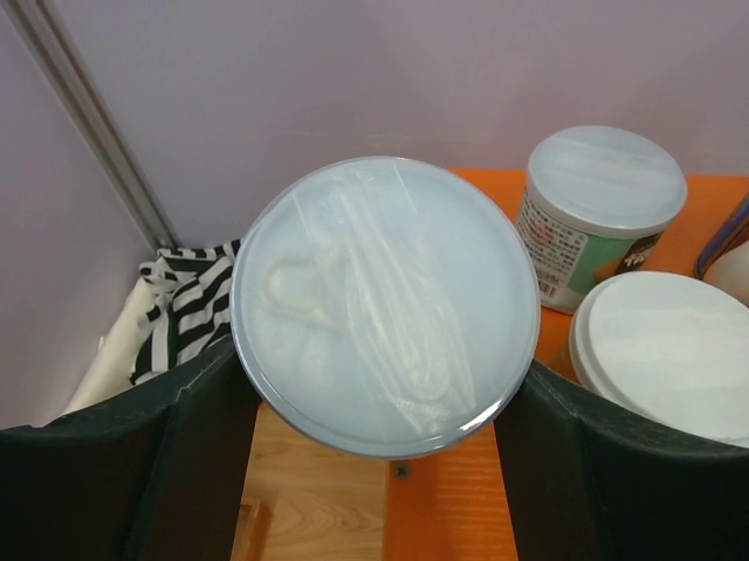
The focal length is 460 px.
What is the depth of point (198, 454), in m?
0.092
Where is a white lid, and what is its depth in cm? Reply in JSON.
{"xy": [386, 309], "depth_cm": 10.8}
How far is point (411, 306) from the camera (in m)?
0.109
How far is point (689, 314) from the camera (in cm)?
15.1
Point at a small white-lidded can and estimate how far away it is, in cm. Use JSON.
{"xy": [604, 189], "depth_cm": 19.4}
